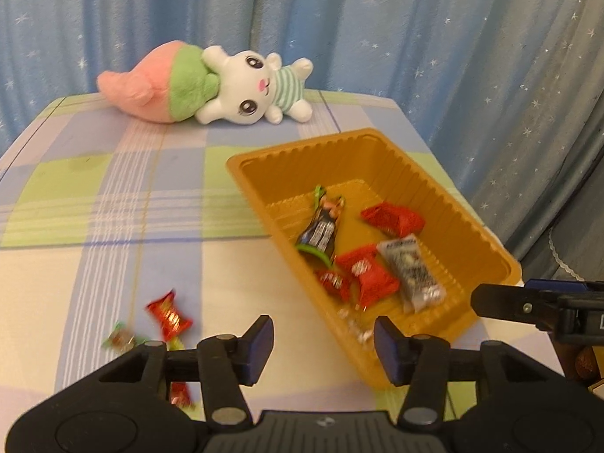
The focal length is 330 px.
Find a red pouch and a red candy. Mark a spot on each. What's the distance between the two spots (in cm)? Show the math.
Red pouch: pixel (164, 310), depth ~ 25.9 cm
Red candy: pixel (376, 283), depth ~ 31.3 cm
Difference in the image plane ~ 19.2 cm
Depth difference = 31.3 - 25.9 = 5.4 cm
Distance = sqrt(difference in the image plane**2 + depth difference**2) = sqrt(19.2**2 + 5.4**2) = 19.9 cm
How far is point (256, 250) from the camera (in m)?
0.343
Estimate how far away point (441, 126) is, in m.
0.896
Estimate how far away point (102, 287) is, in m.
0.275
